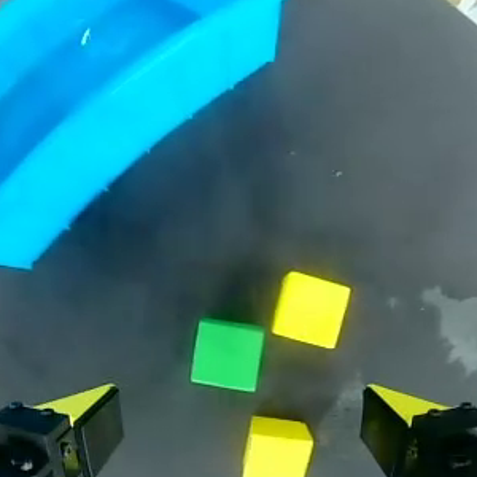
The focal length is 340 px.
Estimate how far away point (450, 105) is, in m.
0.191
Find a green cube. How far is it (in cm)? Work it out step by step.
Position in the image: (229, 356)
Edge pixels: (194, 349), (262, 361)
Apparent size = sqrt((262 - 194)^2 + (361 - 349)^2) = 69 px
Real size: about 3.1 cm
Distance = focal length * real size / apparent size = 340 * 3.1 / 69 = 15.3 cm
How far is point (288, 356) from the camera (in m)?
0.175
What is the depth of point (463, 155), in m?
0.186
